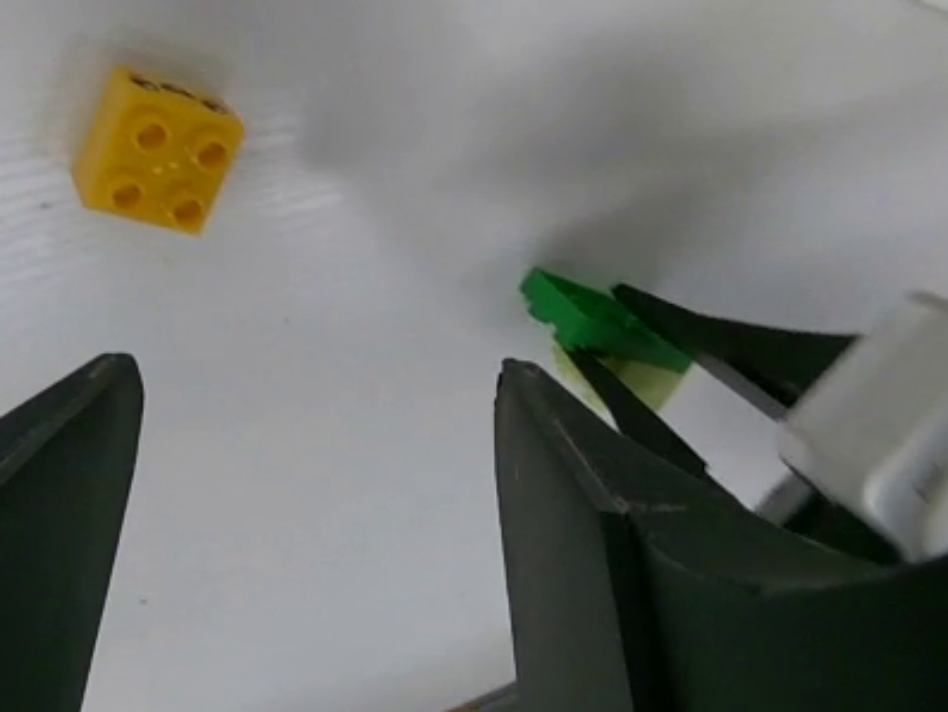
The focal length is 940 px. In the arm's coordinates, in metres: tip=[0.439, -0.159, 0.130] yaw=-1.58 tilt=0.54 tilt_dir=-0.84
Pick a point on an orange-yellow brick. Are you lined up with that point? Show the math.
Orange-yellow brick: pixel (161, 146)
Spot straight below the gripper: (155, 155)
Error right in the image ≈ 0.001 m
Error up in the image ≈ 0.002 m
Image right, in the arm's axes = (cos(yaw), sin(yaw)) = (cos(-1.58), sin(-1.58)) = (-0.009, -1.000)
Image up, in the arm's axes = (-sin(yaw), cos(yaw)) = (1.000, -0.009)
Move = error right · image right + error up · image up = 0.001 · (-0.009, -1.000) + 0.002 · (1.000, -0.009) = (0.002, -0.001) m
New position = tip + move = (0.439, -0.159) + (0.002, -0.001) = (0.441, -0.160) m
Distance to move = √(0.002² + (-0.001)²) = 0.002 m
Lined up (within 0.02 m)? 0.002 < 0.02, so yes
